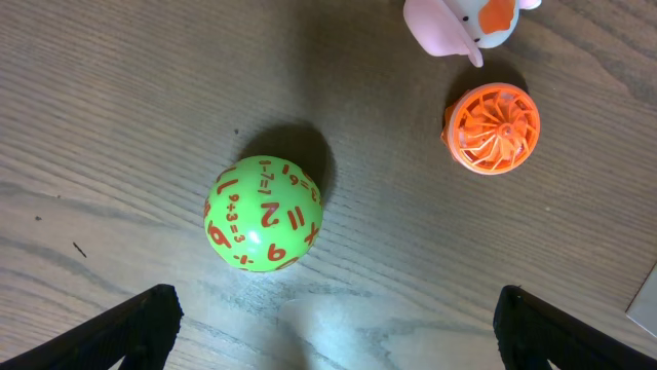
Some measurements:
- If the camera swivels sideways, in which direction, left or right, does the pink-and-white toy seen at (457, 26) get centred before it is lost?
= right
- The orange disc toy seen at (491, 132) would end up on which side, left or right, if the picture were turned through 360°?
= right
